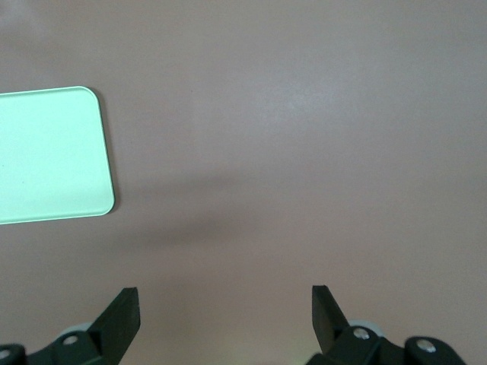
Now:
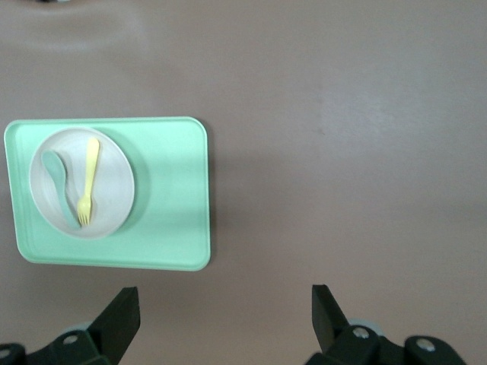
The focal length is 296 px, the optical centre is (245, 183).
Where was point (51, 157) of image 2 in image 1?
out of view
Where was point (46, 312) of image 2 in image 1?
out of view
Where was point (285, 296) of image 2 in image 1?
[181, 226]
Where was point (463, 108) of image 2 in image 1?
[292, 60]
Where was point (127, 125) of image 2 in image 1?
[29, 97]
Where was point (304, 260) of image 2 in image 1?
[192, 194]
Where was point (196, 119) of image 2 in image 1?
[88, 87]
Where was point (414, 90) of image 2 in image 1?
[255, 49]
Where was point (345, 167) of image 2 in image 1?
[212, 115]
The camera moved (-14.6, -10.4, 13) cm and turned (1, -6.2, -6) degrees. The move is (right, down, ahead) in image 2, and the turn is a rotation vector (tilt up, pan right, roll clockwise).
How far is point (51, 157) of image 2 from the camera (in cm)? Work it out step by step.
In image 1: out of view, so can't triangulate
Depth by eye: about 51.3 cm
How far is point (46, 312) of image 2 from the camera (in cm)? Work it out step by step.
In image 1: out of view, so can't triangulate
Depth by eye: about 58.1 cm
